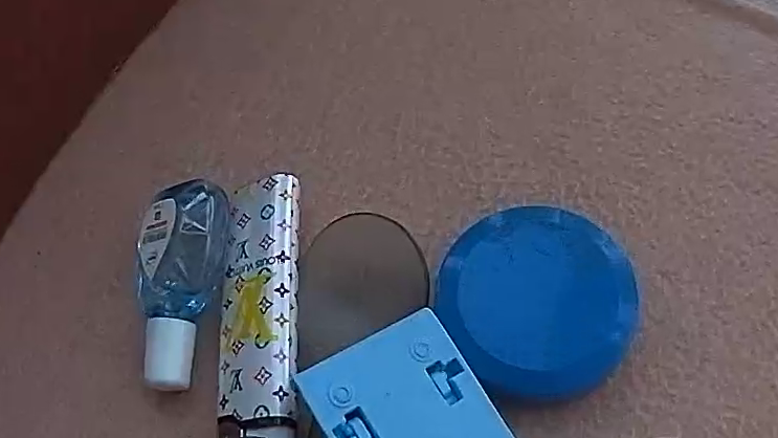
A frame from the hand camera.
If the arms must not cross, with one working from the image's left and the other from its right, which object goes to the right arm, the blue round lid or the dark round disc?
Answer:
the blue round lid
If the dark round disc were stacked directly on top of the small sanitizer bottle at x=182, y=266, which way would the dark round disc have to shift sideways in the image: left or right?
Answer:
left
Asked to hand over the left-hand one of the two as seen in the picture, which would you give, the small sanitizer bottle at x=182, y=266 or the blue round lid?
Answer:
the small sanitizer bottle
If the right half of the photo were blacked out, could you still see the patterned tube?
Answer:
yes
